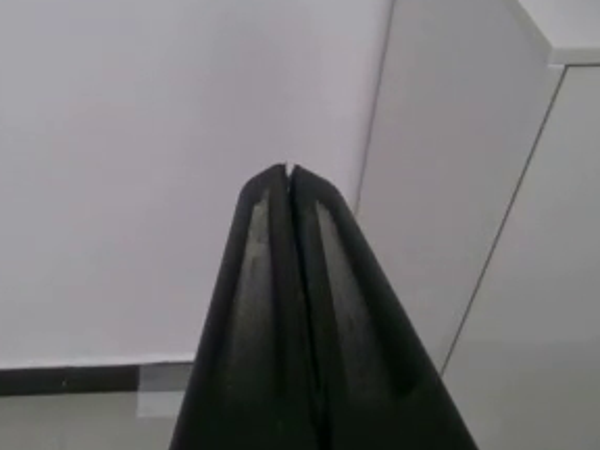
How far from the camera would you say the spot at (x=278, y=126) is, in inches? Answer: 26.7in.
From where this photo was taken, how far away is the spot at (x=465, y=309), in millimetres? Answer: 467mm.
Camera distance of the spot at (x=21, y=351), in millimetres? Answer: 895mm.
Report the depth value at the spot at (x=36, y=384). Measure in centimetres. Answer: 93.8cm.
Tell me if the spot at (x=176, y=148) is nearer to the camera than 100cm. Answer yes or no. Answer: Yes.
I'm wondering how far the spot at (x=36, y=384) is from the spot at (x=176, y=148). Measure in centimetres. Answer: 46.6cm.
